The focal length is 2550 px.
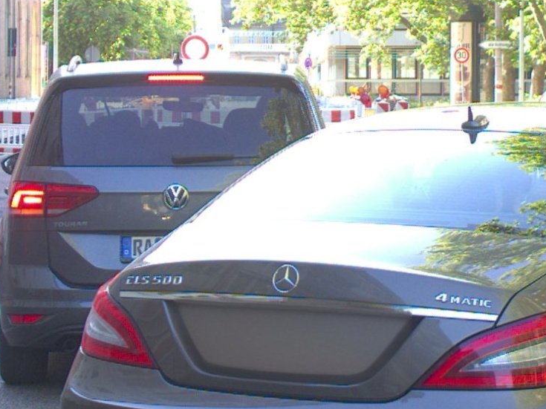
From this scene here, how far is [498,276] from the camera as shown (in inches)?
268

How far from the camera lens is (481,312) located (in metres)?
6.78

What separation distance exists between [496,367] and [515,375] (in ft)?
0.32

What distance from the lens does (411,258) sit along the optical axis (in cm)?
695

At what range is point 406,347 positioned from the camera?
6804 millimetres

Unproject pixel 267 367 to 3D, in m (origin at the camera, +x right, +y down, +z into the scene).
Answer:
(-0.01, 0.44, 6.95)

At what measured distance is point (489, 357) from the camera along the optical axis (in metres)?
6.60

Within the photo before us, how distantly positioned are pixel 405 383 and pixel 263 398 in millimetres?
485

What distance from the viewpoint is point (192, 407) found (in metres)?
7.01

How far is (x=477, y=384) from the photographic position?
6670 mm

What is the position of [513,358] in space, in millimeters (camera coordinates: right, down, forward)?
(641, 407, 6805)

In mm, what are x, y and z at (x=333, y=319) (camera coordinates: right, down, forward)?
(164, 310, 6941)

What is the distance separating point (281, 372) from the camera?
6927mm

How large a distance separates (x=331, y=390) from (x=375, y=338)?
0.19 meters

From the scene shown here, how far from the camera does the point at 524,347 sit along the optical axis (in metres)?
6.65
